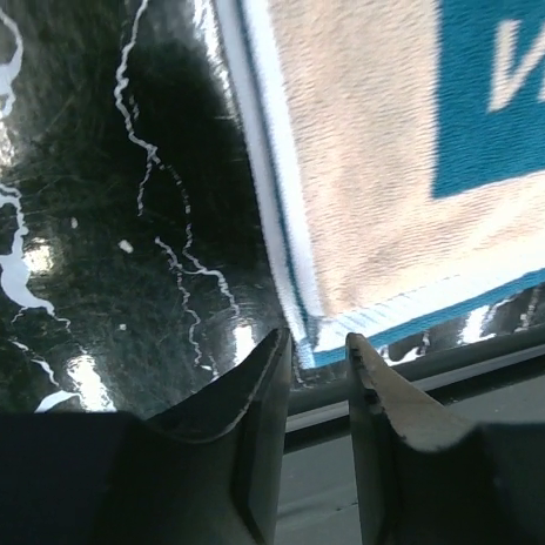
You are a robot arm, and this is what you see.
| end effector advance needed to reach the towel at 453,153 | 0.050 metres. |
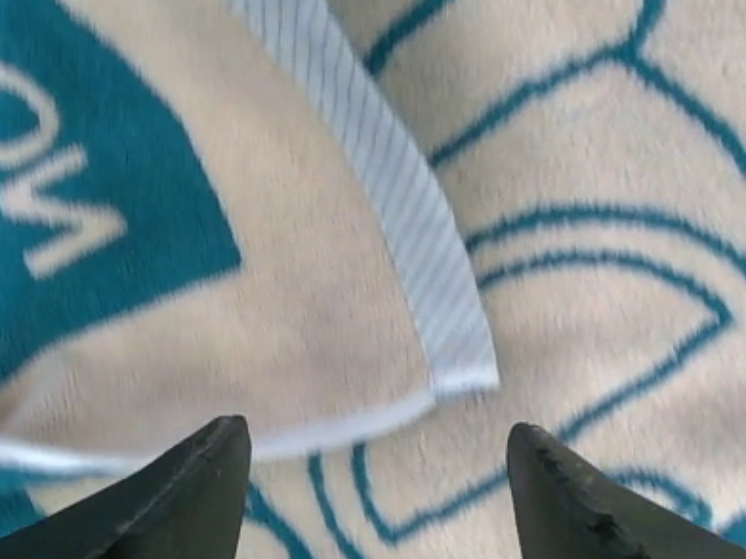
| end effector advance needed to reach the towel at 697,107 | 0.070 metres. |
